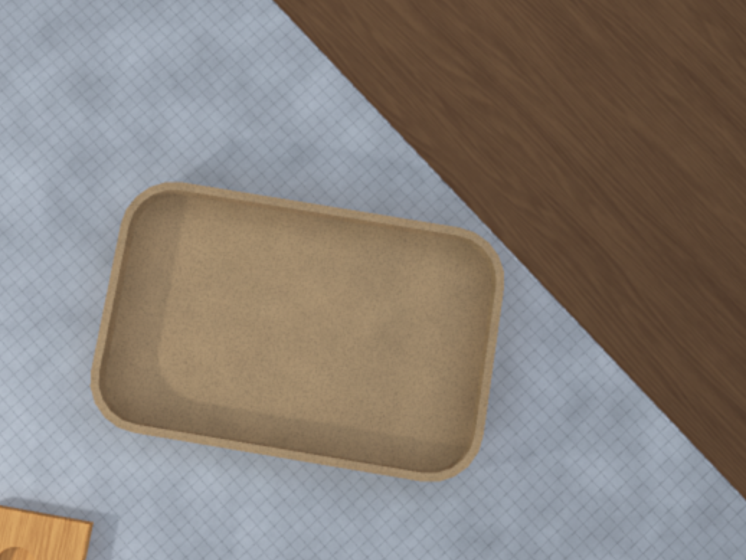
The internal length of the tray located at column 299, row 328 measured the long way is 33cm.
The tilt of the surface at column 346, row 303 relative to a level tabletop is 0 deg.
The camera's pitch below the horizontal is 82 deg.
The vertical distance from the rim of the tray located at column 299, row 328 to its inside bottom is 2cm.
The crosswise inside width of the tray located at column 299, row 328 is 21cm.
